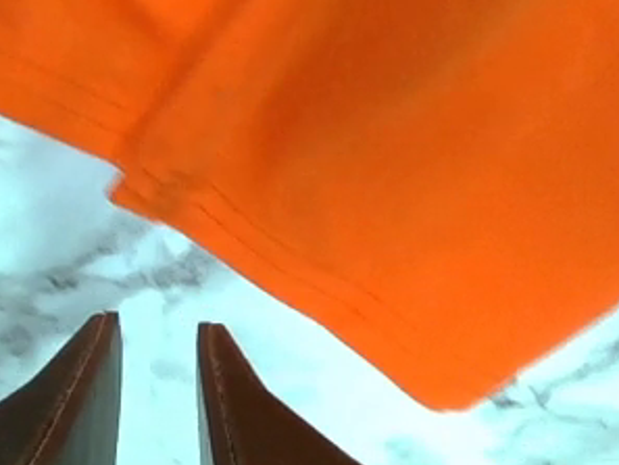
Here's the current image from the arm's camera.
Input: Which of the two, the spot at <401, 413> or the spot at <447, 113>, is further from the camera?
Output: The spot at <401, 413>.
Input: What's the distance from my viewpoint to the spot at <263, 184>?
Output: About 20.0 centimeters.
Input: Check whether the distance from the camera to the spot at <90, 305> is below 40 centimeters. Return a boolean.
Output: True
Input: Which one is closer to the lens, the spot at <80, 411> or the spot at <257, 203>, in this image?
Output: The spot at <80, 411>.
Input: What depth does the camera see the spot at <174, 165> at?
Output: About 19.3 centimeters.
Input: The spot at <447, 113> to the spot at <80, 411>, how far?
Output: About 11.8 centimeters.
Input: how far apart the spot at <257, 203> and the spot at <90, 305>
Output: About 8.3 centimeters.
